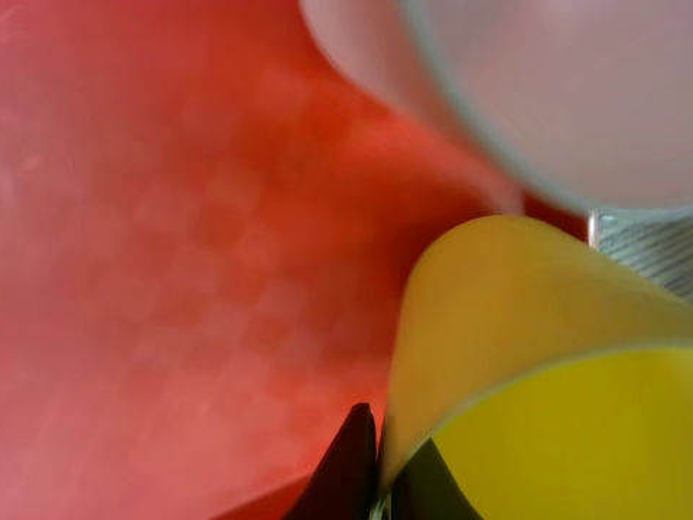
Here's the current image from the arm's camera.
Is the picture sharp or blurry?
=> It is rather blurry, especially the surface in the background.
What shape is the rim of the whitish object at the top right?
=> The part of the rim in view is a smooth curve, like part of a circle.
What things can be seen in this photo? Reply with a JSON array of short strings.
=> ["yellow cup", "whitish cup or bowl", "red checked surface", "dark gripper tips", "silver ridged object"]
which one is more distant the yellow cup at (546,332) or the spot at pixel (394,319)
=> spot at pixel (394,319)
does the spot at pixel (251,67) exceed 30 cm in distance from the camera
Answer yes or no.
=> no
Which is nearer to us in this shot, the spot at pixel (410,41) or the spot at pixel (430,308)?
=> spot at pixel (410,41)
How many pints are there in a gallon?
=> Eight pints
